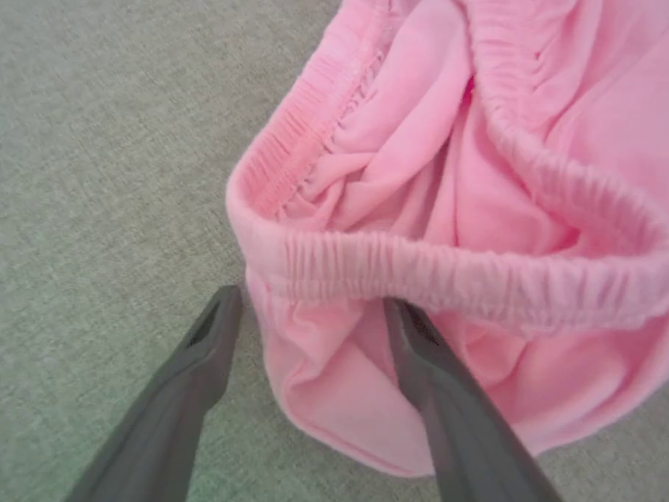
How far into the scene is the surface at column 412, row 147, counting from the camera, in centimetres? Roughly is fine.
10 cm

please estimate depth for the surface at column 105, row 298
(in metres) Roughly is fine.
0.11 m

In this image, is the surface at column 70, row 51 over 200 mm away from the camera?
No

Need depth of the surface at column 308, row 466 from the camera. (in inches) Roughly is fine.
4 in

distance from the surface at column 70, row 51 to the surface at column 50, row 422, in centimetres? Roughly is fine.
13 cm

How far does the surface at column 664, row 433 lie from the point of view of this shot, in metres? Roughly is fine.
0.12 m

